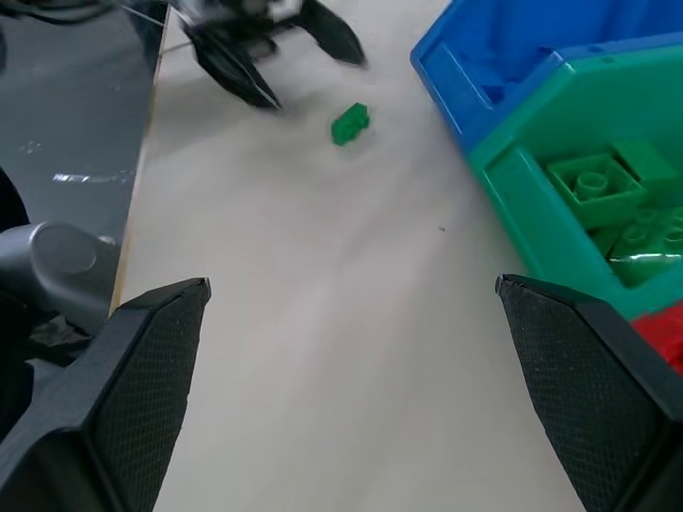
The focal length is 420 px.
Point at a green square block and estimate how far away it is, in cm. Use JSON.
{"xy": [599, 189], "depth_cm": 20.2}
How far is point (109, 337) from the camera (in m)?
0.067
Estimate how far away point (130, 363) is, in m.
0.063
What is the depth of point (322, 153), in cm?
30.6
